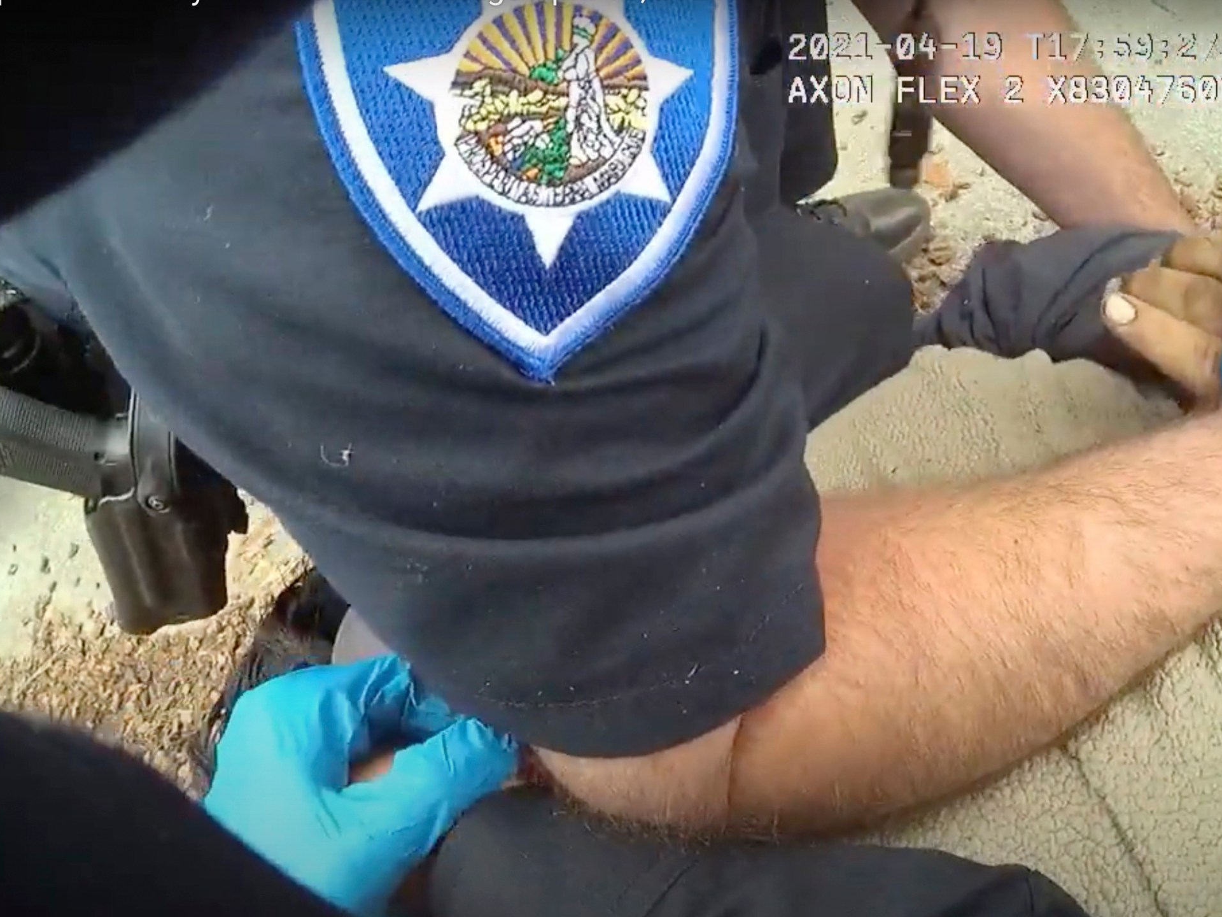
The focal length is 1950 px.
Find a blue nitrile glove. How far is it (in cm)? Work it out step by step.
Location: (316, 761)
Endpoints: (204, 796), (514, 761)
Span in the image = √((514 - 204)² + (796 - 761)²) = 312 px
Real span ≈ 12.3 cm
Depth = focal length × real span / span in the image = 1950 × 12.3 / 312 = 76.9 cm
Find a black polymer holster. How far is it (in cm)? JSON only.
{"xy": [77, 442], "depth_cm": 80.2}
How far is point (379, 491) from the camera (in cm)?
59.3
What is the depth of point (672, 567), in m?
0.606
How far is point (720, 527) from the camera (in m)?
0.611
